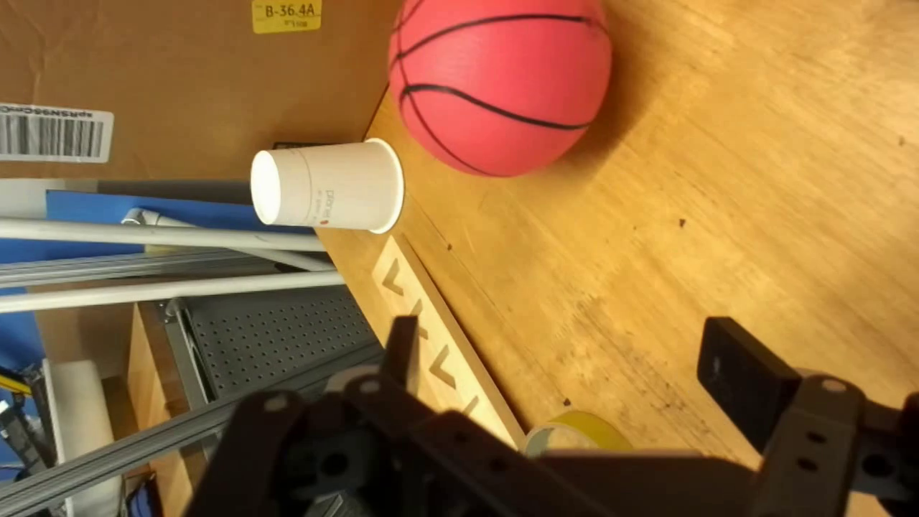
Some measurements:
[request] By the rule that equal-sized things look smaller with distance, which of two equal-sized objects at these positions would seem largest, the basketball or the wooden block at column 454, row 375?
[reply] The basketball
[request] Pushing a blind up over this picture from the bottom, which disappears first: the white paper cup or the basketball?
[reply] The white paper cup
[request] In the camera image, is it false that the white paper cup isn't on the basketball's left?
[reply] Yes
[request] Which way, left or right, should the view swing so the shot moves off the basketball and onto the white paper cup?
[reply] Left
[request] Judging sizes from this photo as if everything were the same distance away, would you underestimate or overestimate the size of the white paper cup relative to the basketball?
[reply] Underestimate
